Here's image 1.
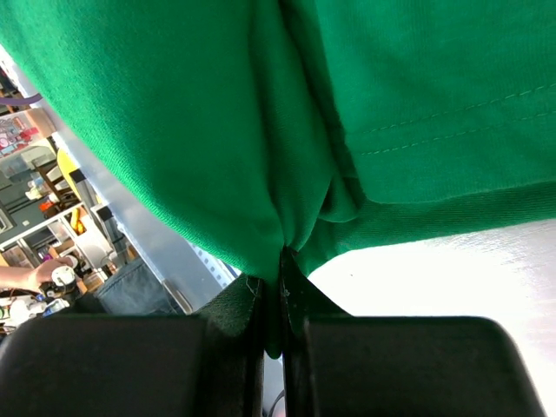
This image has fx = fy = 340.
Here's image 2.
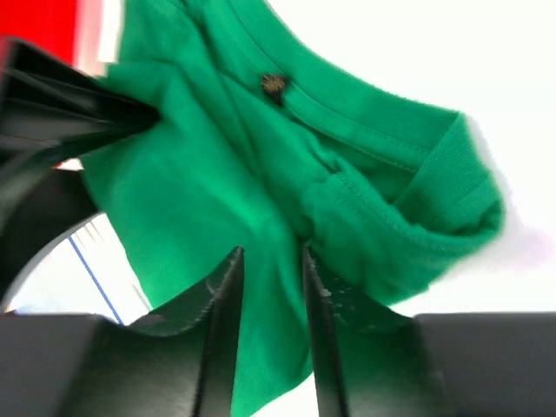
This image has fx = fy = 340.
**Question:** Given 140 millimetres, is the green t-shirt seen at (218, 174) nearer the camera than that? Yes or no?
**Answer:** No.

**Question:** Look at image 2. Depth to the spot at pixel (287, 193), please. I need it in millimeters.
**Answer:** Somewhere near 162 millimetres.

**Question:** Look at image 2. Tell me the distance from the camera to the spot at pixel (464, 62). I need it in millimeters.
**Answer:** Roughly 118 millimetres from the viewpoint.

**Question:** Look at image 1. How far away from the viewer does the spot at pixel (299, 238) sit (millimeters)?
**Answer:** I'd estimate 132 millimetres.

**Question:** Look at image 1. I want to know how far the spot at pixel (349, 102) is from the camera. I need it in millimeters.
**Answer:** Depth: 101 millimetres.

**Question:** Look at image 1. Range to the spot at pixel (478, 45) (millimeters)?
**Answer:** About 76 millimetres from the camera.

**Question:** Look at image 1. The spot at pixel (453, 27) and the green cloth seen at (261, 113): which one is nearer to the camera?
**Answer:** The spot at pixel (453, 27), I think.

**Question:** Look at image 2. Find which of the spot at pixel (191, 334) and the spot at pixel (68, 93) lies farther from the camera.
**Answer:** I think the spot at pixel (68, 93).

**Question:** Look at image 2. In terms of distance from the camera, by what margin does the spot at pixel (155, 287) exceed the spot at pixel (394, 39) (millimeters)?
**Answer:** The spot at pixel (155, 287) sits 72 millimetres further back.

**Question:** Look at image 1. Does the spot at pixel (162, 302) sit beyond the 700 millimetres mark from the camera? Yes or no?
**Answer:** Yes.

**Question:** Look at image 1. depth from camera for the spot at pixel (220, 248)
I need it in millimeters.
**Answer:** Approximately 105 millimetres.

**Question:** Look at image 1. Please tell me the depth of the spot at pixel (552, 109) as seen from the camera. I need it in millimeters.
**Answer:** The camera is 75 millimetres from the spot at pixel (552, 109).

